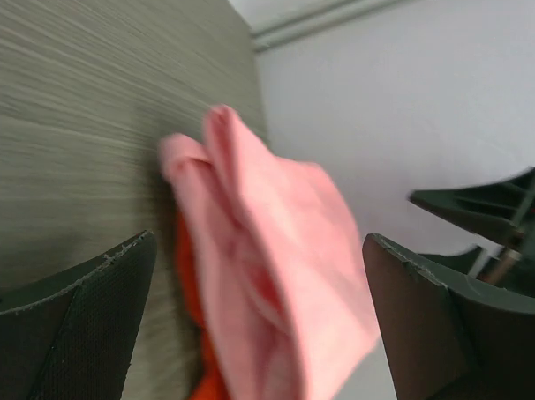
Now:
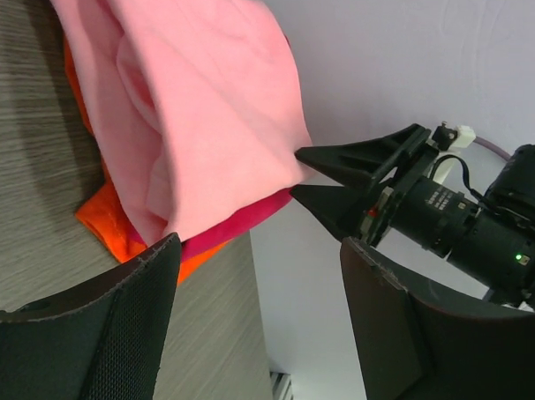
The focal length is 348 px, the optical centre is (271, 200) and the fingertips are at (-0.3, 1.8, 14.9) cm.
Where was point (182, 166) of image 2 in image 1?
[308, 367]
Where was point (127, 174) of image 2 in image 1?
[241, 371]
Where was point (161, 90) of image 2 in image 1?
[290, 294]
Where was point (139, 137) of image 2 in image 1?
[253, 330]
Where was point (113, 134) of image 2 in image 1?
[229, 330]
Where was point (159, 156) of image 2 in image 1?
[274, 350]
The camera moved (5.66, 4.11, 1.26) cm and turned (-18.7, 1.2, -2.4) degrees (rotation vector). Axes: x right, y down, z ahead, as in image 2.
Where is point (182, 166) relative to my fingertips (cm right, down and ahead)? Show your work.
In image 1: (308, 367)
Lens distortion: small
Corrected for the turn = (308, 367) rotated by (18.7, -1.2, 2.4) degrees = (293, 243)
Disparity in x = 293 - 182 = 111 px
Pixels from centre = 293 - 271 = 22 px
Depth = (focal length * move right - pixels from centre * move ahead) / disparity = (348 * 5.66 - 22 * 1.26) / 111 = (1969.68 - 27.72) / 111 = 1941.96 / 111 = 17.5 cm
Right of the camera = (x - centre x) * depth / focal length = (182 - 271) * 17.5 / 348 = -4.5 cm
Down from the camera = (y - centre y) * depth / focal length = (166 - 200) * 17.5 / 348 = -1.7 cm
Offset = (right, down, depth) - fingertips = (-4.5, -1.7, 17.5) - (-0.3, 1.8, 14.9) = (-4.2, -3.5, 2.6) cm
Would closing now pinch that exact spot? no
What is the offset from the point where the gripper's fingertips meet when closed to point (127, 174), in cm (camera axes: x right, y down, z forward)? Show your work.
In image 1: (241, 371)
Lens distortion: small
Corrected for the turn = (241, 371) rotated by (18.7, -1.2, 2.4) degrees = (233, 244)
Disparity in x = 233 - 127 = 106 px
Pixels from centre = 233 - 271 = -38 px
Depth = (focal length * move right - pixels from centre * move ahead) / disparity = (348 * 5.66 - (-38) * 1.26) / 106 = (1969.68 - (-47.88)) / 106 = 2017.56 / 106 = 19.0 cm
Right of the camera = (x - centre x) * depth / focal length = (127 - 271) * 19.0 / 348 = -7.9 cm
Down from the camera = (y - centre y) * depth / focal length = (174 - 200) * 19.0 / 348 = -1.4 cm
Offset = (right, down, depth) - fingertips = (-7.9, -1.4, 19.0) - (-0.3, 1.8, 14.9) = (-7.6, -3.2, 4.1) cm
Would closing now pinch that exact spot? no
